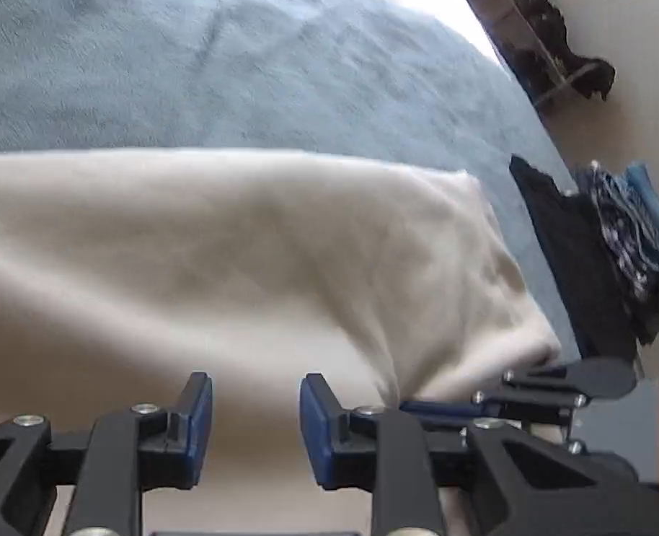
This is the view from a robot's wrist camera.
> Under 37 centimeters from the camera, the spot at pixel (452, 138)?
no
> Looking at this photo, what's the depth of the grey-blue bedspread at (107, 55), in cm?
Estimated at 28.9 centimeters.
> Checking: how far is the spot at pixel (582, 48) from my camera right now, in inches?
Approximately 70.6 inches.
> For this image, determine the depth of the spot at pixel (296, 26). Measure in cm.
I'd say 44.2 centimeters.
